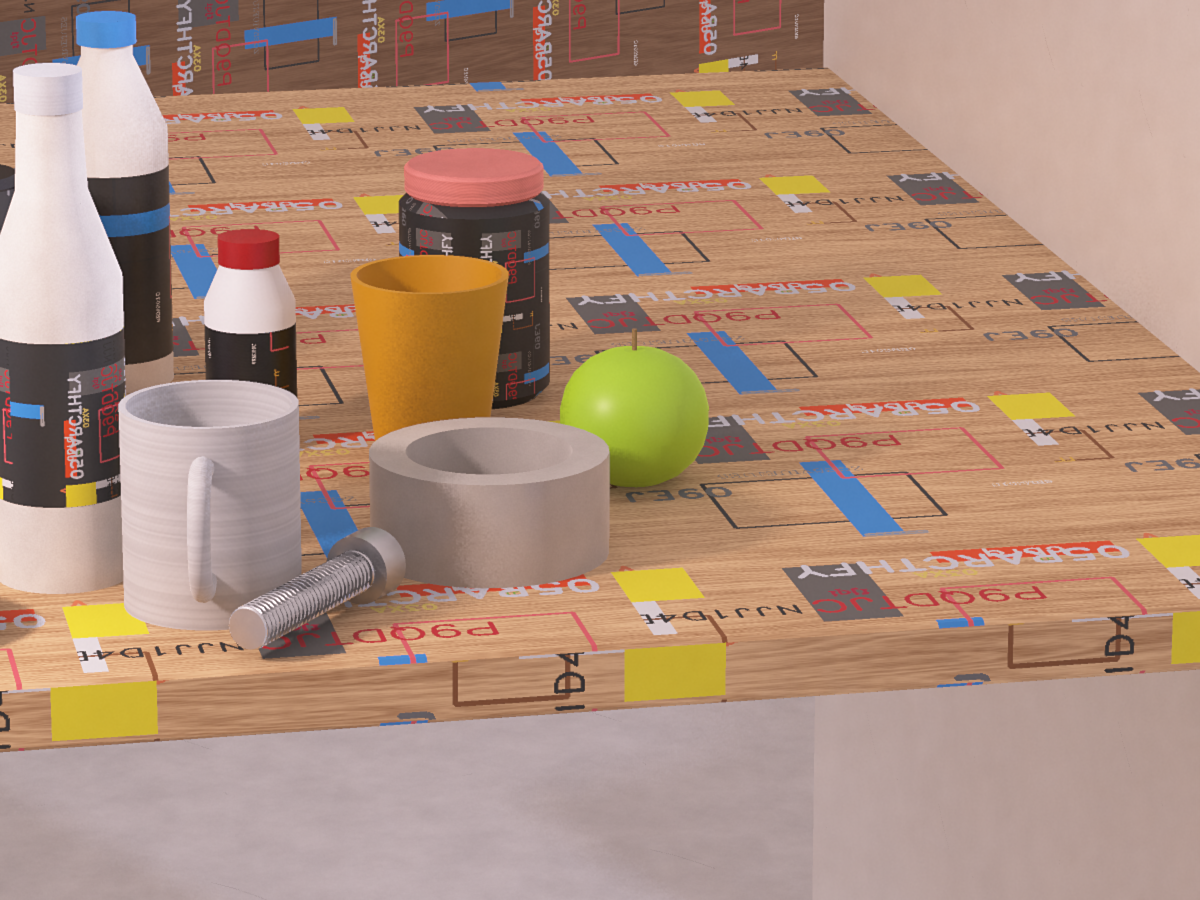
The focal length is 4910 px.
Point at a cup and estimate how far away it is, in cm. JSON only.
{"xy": [429, 337], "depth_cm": 234.9}
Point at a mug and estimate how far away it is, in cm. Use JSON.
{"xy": [207, 499], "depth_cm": 208.7}
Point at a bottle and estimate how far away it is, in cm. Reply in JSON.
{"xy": [58, 354], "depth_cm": 215.3}
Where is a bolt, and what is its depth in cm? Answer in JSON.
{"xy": [323, 588], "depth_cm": 212.5}
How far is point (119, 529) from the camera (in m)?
2.193
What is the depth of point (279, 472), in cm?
213.2
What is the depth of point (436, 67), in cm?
676.4
